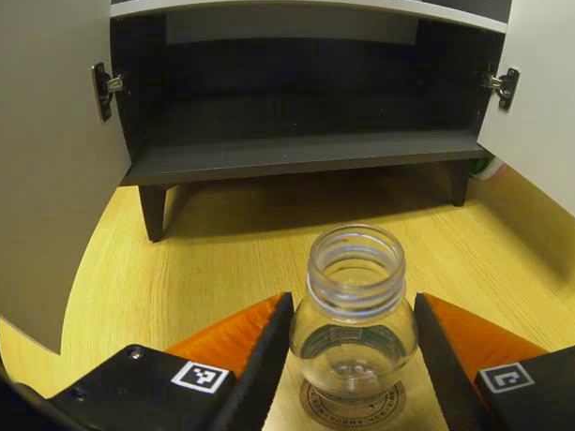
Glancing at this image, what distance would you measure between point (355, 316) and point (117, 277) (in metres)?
0.325

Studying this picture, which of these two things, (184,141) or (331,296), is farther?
(184,141)

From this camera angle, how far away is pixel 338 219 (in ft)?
1.284

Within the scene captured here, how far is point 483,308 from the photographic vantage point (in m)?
0.261

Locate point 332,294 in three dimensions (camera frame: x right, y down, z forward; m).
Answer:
(0.016, 0.036, 0.114)

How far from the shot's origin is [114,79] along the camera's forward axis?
21.5cm

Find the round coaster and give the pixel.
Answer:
[353,404]

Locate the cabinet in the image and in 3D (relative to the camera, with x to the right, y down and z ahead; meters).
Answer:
(309, 66), at (0.027, -0.292, 0.460)

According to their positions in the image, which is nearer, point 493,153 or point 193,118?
point 493,153

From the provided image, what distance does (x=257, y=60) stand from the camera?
0.446m

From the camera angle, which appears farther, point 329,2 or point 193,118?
point 193,118

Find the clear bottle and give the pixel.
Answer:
(355, 323)

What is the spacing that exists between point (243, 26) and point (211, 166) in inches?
12.25

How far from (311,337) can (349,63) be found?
19.94 inches

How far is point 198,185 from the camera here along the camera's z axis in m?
0.462

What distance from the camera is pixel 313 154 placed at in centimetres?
30.7

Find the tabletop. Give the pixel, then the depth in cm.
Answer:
(206,271), 33.6 cm

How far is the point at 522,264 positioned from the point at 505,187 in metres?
0.198

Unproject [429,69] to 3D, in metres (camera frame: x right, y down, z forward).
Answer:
(0.229, -0.276, 0.404)

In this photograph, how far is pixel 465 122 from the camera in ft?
1.115

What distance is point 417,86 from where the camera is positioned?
454 mm
